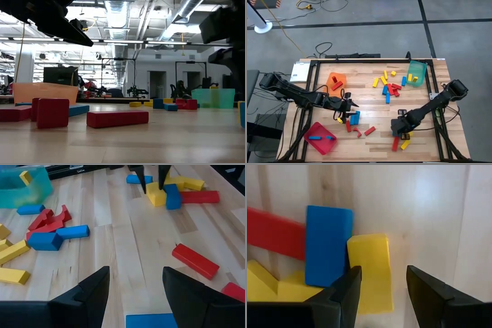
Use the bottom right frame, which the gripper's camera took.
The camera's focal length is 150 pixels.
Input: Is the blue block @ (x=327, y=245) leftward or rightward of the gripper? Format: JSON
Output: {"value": "left"}
